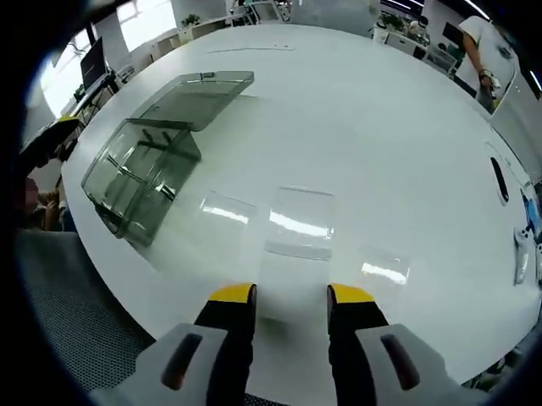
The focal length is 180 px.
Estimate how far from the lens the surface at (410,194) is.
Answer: ~15.1 centimetres
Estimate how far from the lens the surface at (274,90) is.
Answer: ~22.5 centimetres
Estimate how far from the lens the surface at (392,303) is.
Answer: ~11.2 centimetres
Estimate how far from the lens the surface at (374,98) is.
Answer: ~22.4 centimetres
